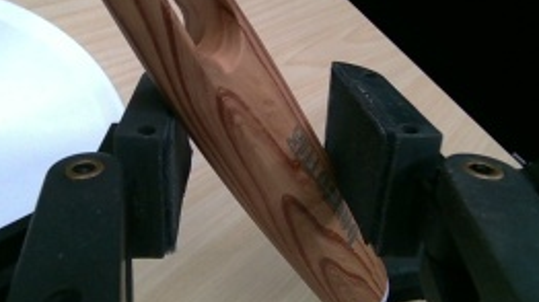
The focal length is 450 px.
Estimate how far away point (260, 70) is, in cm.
9.0
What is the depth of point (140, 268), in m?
0.21
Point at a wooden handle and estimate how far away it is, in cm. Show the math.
Location: (237, 109)
Endpoints: (189, 132), (279, 74)
Size in the image = √((279 - 189)² + (132 - 74)²) = 107 px
Physical size ≈ 2.2 cm
Distance = focal length · physical size / size in the image = 450 · 2.2 / 107 = 9.3 cm
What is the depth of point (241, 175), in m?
0.09
